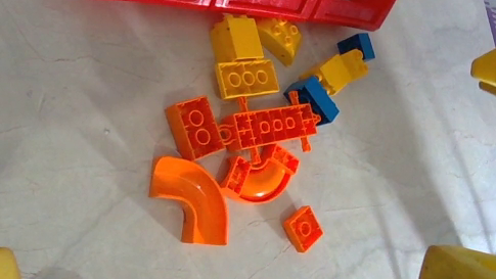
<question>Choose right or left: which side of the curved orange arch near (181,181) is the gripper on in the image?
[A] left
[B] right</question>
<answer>B</answer>
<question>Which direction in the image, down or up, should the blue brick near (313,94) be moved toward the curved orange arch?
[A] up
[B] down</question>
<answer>B</answer>
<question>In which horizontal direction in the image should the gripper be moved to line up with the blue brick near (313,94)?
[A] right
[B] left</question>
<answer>A</answer>
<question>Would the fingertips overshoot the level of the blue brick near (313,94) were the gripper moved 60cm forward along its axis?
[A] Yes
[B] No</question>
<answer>A</answer>
